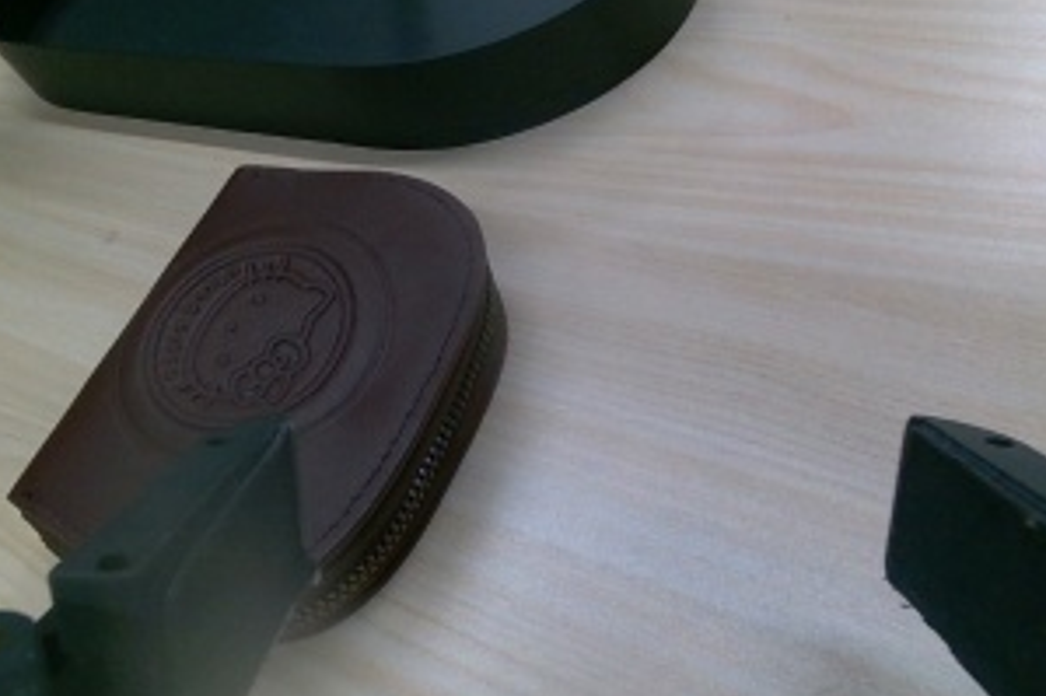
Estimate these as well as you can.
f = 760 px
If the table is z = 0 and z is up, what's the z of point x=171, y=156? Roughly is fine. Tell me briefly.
Point x=171, y=156 is 0 cm above the table.
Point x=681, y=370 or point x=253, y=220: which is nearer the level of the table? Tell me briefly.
Of point x=681, y=370 and point x=253, y=220, point x=681, y=370 is lower.
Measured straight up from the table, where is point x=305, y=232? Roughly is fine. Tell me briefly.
Point x=305, y=232 is 3 cm above the table.
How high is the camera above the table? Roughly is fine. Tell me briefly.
The camera is 15 cm above the table.
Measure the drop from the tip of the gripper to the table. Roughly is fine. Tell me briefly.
To bring its tips level with the table, the hand must descend 5 cm.
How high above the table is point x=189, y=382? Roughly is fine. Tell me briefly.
Measured up from the table, point x=189, y=382 is at 3 cm.
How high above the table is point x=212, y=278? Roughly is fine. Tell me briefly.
Measured up from the table, point x=212, y=278 is at 3 cm.
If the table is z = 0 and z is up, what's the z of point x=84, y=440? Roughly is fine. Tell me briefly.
Measured up from the table, point x=84, y=440 is at 3 cm.
